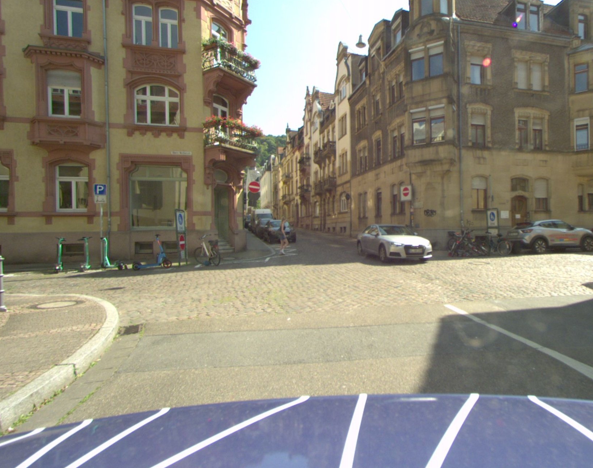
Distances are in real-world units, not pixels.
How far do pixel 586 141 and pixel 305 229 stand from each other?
3169 cm

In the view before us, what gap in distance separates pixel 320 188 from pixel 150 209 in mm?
18339

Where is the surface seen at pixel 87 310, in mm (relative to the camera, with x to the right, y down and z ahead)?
(-3725, 1424, 7082)

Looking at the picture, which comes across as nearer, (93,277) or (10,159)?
(93,277)

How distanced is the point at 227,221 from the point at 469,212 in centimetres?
1246

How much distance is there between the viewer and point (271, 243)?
22.7 meters

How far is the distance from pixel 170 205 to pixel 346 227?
14.0 meters

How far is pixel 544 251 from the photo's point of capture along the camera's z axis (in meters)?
12.5

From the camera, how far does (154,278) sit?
11634mm

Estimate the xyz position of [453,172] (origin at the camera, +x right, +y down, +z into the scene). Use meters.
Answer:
(8.34, -3.26, 15.96)

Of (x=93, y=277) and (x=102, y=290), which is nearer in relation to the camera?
(x=102, y=290)

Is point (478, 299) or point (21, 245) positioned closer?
point (478, 299)

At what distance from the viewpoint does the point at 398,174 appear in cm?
1911

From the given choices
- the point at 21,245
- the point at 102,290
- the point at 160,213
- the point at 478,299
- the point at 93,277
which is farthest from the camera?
the point at 160,213

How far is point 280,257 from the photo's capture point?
16265 millimetres

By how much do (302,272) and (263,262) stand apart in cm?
399

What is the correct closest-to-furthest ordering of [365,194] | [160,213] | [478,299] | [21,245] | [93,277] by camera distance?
[478,299], [93,277], [21,245], [160,213], [365,194]

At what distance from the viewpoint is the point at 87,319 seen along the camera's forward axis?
635 cm

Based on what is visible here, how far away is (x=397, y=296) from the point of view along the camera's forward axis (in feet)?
23.2

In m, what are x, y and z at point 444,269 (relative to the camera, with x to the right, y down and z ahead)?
(5.05, 1.20, 10.34)

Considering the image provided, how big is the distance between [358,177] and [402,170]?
7.35 metres

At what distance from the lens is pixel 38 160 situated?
15.5 metres

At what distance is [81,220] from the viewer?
51.1 feet
